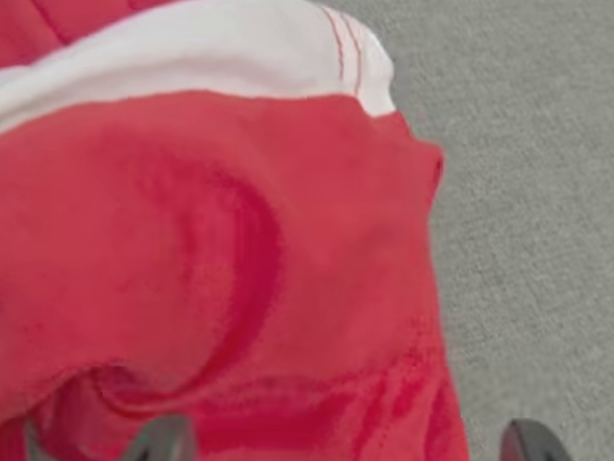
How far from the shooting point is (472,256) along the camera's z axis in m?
0.218

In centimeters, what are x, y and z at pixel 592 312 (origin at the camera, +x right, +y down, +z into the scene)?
(7.7, 2.2, 21.0)

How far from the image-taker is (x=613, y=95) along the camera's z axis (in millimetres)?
260

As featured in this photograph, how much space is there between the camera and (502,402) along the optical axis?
0.193 meters

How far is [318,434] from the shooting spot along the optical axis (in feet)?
0.491

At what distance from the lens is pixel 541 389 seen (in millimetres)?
196

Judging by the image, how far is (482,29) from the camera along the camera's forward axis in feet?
0.899

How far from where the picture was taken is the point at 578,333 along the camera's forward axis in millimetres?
206

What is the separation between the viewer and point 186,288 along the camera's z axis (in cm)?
14.5

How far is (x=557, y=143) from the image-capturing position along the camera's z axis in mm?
244

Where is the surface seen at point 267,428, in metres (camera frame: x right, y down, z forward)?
(-0.008, 0.038, 0.150)
